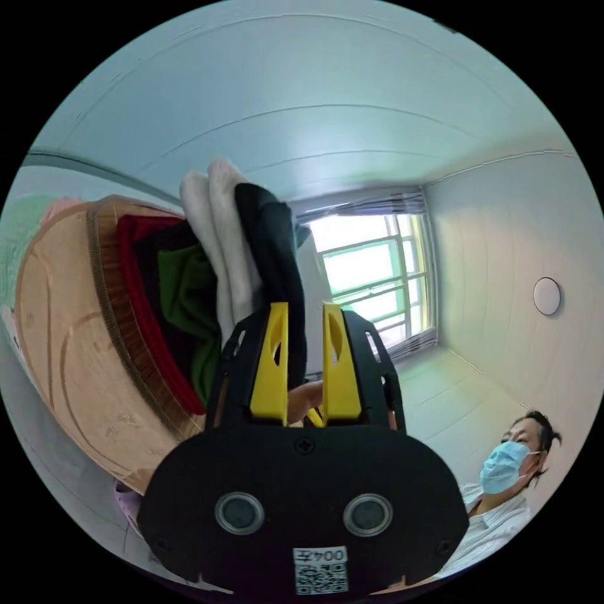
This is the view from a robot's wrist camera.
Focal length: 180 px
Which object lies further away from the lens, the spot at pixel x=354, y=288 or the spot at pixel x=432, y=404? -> spot at pixel x=354, y=288
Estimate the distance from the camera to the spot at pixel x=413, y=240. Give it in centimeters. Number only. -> 267
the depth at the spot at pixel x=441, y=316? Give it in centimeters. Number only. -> 281
